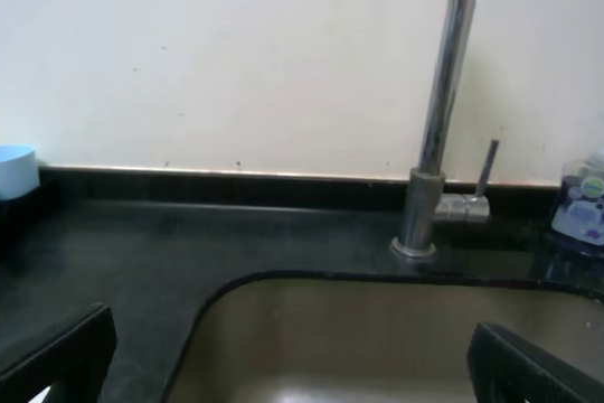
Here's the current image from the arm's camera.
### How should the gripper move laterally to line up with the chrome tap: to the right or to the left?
Right.

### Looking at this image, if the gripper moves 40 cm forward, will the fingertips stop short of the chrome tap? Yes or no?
No.

